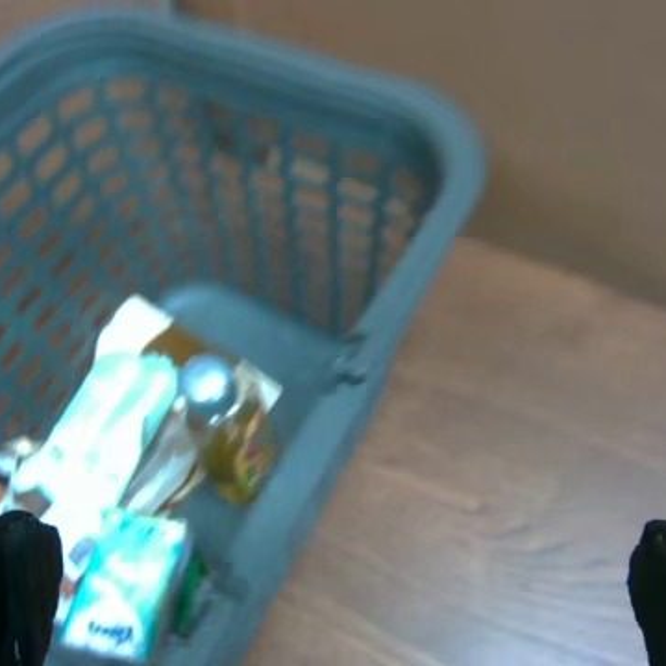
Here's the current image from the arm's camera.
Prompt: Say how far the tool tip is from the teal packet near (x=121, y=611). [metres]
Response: 0.277 metres

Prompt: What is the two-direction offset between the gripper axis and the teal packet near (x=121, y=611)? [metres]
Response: 0.116 metres to the left, then 0.202 metres down

